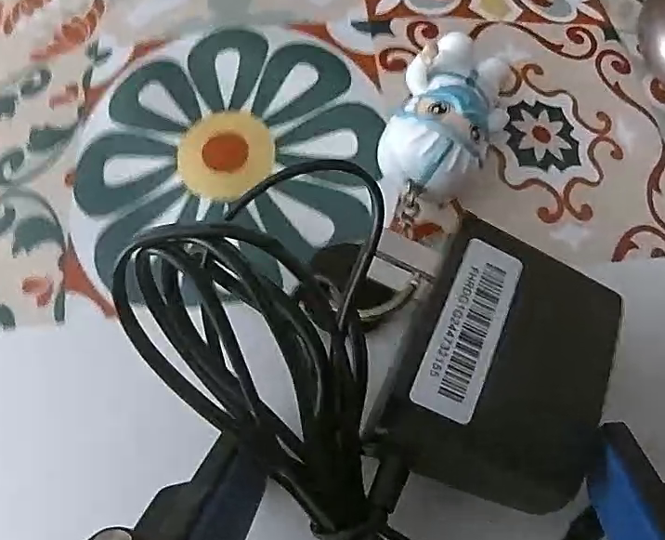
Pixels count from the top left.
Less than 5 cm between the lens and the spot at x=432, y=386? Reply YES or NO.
NO
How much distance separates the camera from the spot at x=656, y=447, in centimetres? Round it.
I'd say 12 cm.
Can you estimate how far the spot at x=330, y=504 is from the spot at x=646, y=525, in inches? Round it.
Roughly 2 in.
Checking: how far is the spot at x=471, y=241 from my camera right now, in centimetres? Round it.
That's 11 cm.
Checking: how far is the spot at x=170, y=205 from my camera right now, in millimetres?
I'd say 147 mm.
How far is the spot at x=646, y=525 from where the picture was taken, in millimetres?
It's 72 mm away.
